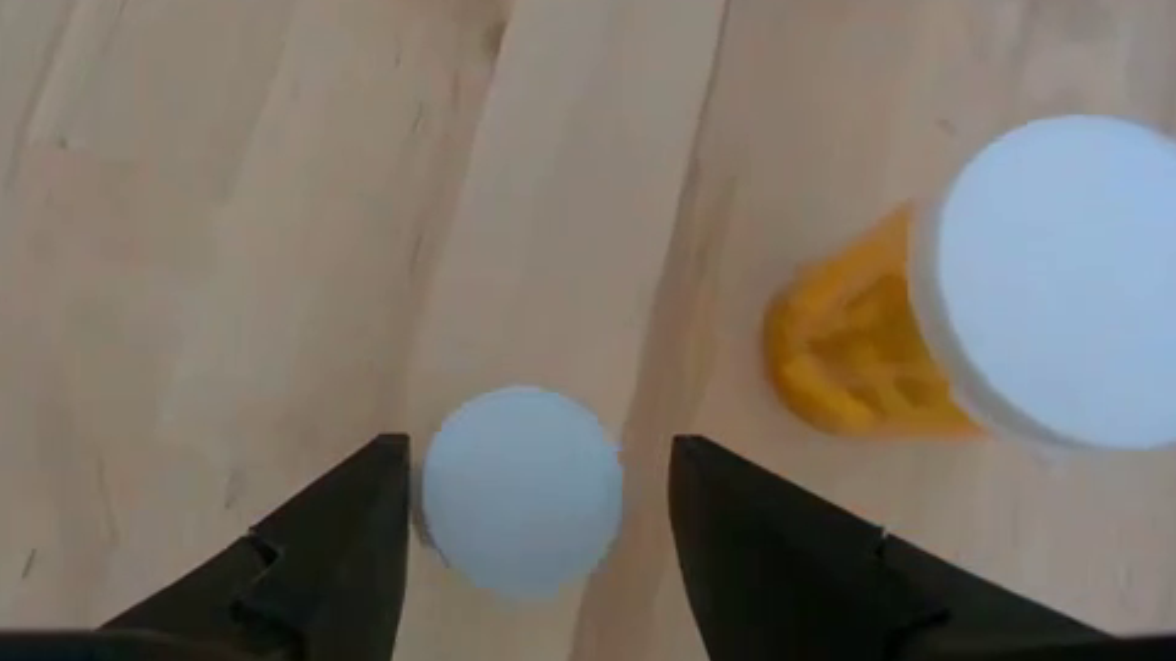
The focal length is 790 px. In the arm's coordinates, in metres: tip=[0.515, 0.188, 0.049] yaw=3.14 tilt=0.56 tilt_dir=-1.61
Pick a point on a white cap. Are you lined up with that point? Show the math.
White cap: pixel (1084, 254)
Spot straight below the gripper: (556, 462)
Error right in the picture: about 0.067 m
Error up in the picture: about 0.025 m
Picture right, in the arm's axes = (cos(yaw), sin(yaw)) = (cos(3.14), sin(3.14)) = (-1.000, 0.002)
Picture up, in the arm's axes = (-sin(yaw), cos(yaw)) = (-0.002, -1.000)
Move = error right * picture right + error up * picture up = 0.067 * (-1.000, 0.002) + 0.025 * (-0.002, -1.000) = (-0.067, -0.025) m
Goal = tip + move = (0.515, 0.188) + (-0.067, -0.025) = (0.448, 0.163) m
Length of the move = sqrt((-0.067)^2 + (-0.025)^2) = 0.072 m
Lined up (within 0.02 m)? 0.072 >= 0.02, so no
